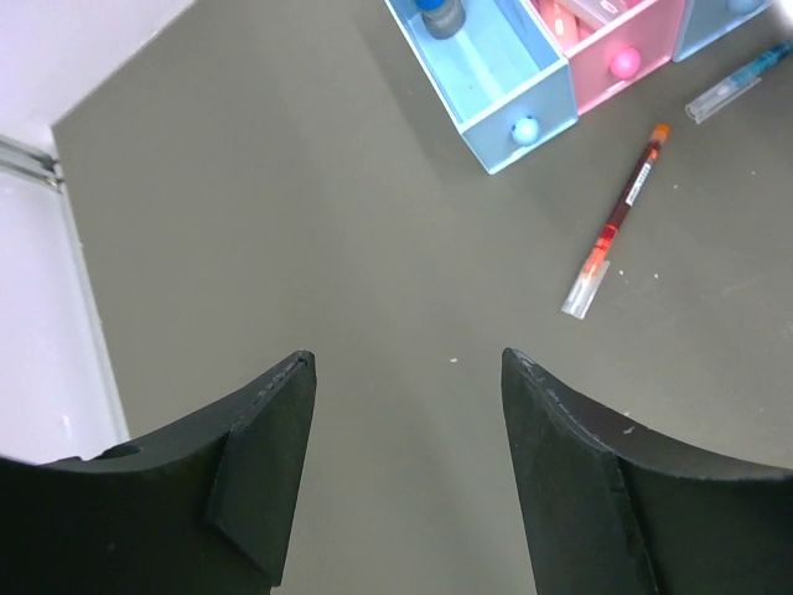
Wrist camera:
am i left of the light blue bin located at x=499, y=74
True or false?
true
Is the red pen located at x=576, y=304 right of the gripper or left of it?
right
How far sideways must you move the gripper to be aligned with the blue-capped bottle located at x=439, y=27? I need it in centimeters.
right: 2.5 centimeters
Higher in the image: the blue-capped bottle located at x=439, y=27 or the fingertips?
the blue-capped bottle located at x=439, y=27
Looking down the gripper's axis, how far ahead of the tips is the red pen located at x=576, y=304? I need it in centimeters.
12.8 centimeters
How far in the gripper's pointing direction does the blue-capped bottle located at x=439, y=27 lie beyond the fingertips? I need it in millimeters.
332 millimeters
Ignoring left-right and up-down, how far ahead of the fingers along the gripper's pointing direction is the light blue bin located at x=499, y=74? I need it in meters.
0.293 meters
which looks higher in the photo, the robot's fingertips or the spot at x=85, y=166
the spot at x=85, y=166
